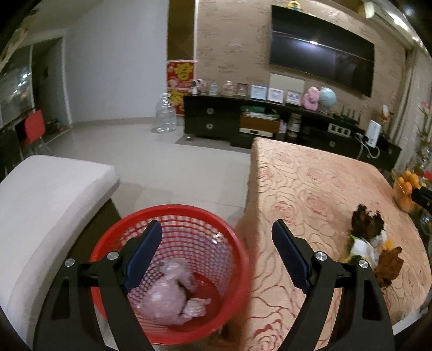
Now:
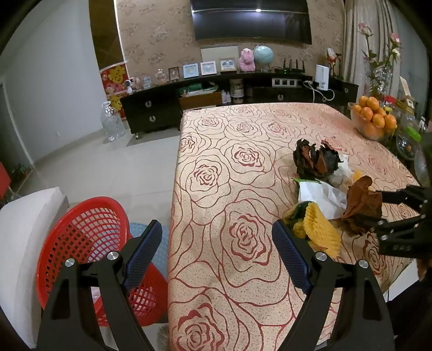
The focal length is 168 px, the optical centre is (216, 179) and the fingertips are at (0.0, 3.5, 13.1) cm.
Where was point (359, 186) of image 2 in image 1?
[394, 253]
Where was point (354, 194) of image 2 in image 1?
[388, 257]
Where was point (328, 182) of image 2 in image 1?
[370, 243]
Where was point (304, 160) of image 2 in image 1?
[359, 222]
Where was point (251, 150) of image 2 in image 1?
[319, 199]
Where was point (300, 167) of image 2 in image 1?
[355, 226]
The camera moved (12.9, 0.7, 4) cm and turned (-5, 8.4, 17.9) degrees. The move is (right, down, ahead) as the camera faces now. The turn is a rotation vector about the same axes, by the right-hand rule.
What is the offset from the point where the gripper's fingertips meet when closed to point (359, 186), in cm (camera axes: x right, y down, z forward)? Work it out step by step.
Same point in image 1: (394, 253)
Lens distortion: too large to triangulate
Depth ≈ 15.3 cm
Right of the camera ≈ 18.1 cm
Down from the camera ≈ 0.8 cm
Offset = (right, down, depth) - fingertips = (18.1, 0.8, 15.3) - (0.0, 3.5, 13.1) = (18.1, -2.7, 2.2) cm
If I closed now, would that point be between the fingertips? no
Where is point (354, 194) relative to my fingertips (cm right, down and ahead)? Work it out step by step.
Same point in image 1: (388, 257)
Lens distortion: too large to triangulate
Depth ≈ 15.9 cm
Right of the camera ≈ 17.6 cm
Down from the camera ≈ 1.9 cm
Offset = (right, down, depth) - fingertips = (17.6, 1.9, 15.9) - (0.0, 3.5, 13.1) = (17.6, -1.6, 2.8) cm
If I closed now, would that point be between the fingertips? no
